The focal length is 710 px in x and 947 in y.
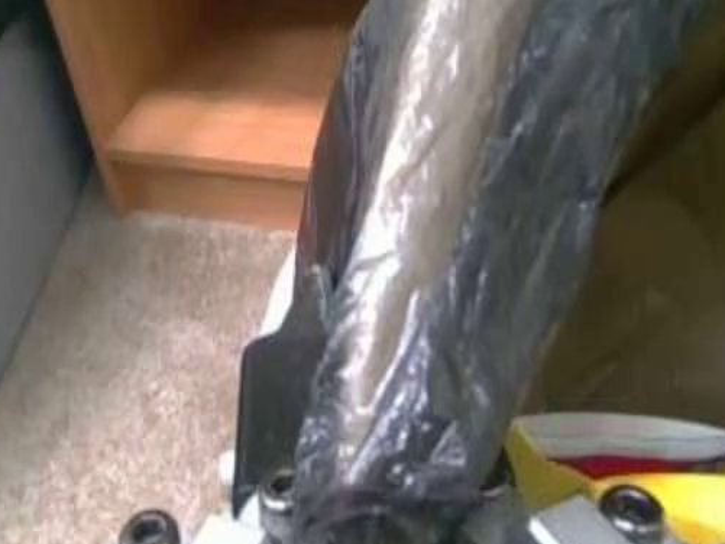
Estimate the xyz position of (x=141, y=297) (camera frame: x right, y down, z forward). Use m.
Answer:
(-0.230, 0.020, 0.723)

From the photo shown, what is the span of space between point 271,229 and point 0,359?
0.958ft

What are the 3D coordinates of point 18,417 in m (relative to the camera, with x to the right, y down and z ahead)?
(-0.328, 0.104, 0.645)

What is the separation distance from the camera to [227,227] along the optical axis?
0.78m

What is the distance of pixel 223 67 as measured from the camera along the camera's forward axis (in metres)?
0.83

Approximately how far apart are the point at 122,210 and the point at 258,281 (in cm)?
20.3

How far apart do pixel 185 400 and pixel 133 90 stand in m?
0.30

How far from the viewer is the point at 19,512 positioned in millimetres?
582

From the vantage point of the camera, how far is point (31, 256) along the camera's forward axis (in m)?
0.70

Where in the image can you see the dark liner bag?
[471,171]

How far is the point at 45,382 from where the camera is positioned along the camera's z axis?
66.7 cm

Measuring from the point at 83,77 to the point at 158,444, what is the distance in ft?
1.00

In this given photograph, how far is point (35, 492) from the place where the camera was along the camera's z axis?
0.59 m

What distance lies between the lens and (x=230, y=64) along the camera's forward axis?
0.83 meters

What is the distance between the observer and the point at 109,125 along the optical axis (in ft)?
2.48
